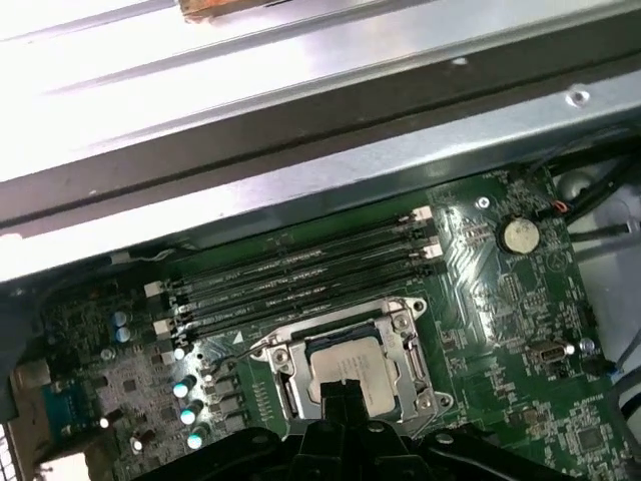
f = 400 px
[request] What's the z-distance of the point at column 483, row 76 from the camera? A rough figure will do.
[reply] It's about 8 cm away.
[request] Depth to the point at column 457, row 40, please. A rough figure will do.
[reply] Its depth is about 26 cm.
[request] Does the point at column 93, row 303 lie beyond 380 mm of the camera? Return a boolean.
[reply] False
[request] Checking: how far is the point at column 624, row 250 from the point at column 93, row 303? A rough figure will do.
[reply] roughly 32 cm
